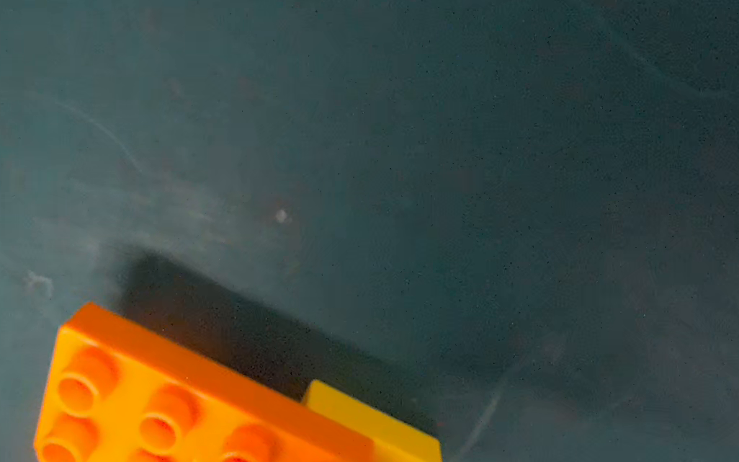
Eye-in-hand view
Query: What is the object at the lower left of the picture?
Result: An orange toy brick
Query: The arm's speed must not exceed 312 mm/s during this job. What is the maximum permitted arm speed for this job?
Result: The maximum permitted arm speed is 312 mm/s.
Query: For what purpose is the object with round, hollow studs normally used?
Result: Construction play
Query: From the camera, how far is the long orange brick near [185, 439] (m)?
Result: 0.084 m
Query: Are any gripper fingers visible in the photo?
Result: No gripper fingers are visible in the photo.
